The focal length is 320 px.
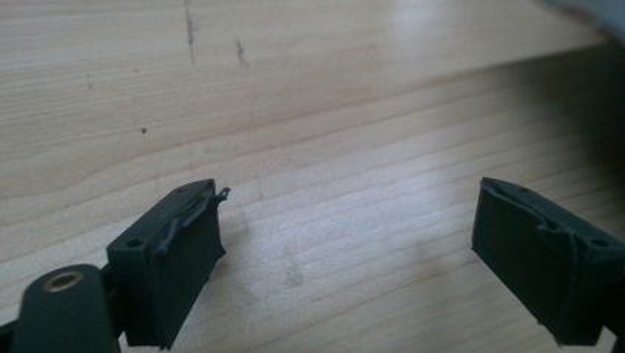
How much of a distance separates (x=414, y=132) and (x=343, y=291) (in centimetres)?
7.2

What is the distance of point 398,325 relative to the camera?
103 millimetres

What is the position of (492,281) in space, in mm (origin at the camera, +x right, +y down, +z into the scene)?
(63, 37, 111)

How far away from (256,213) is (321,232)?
0.024 metres

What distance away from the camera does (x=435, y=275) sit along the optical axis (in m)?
0.110

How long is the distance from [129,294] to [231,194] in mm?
58

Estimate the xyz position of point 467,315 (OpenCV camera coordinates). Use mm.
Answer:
(52, 46, 106)

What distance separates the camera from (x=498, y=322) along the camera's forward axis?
0.345 ft

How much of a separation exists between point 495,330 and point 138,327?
0.105 m

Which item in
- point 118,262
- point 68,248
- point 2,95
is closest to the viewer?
point 118,262

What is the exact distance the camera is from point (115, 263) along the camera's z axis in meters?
0.061

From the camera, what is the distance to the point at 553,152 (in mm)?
136

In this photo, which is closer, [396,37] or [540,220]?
[540,220]

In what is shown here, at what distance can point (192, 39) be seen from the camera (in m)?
0.147

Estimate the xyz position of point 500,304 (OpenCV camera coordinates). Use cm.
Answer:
(6.4, 4.4, 10.8)

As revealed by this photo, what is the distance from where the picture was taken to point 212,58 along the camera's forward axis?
0.143 meters

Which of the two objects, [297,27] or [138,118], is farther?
[297,27]

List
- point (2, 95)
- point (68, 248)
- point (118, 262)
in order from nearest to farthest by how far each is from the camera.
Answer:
point (118, 262) → point (68, 248) → point (2, 95)

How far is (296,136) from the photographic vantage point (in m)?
0.130

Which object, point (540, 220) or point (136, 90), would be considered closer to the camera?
point (540, 220)

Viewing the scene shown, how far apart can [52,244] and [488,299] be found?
147mm

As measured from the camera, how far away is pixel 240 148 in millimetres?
125

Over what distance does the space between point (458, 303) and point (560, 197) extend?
2.53 inches
